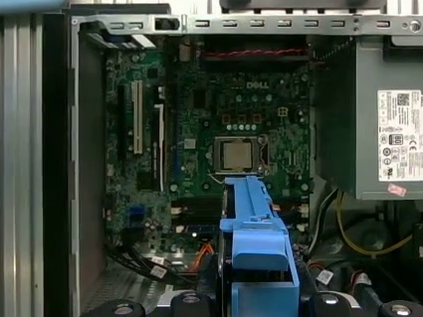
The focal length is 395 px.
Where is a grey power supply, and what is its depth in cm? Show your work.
Pixel: (389, 124)
Edges: (382, 40), (382, 199)
Span in pixels = 199 − 40 = 159 px
Actual span ≈ 13.5 cm
Distance from the camera = focal length × actual span / span in pixels = 395 × 13.5 / 159 = 33.5 cm
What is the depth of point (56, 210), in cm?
31.3
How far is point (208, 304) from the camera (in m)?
0.108
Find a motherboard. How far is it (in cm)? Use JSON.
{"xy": [229, 132], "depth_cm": 47.0}
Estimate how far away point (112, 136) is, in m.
0.467
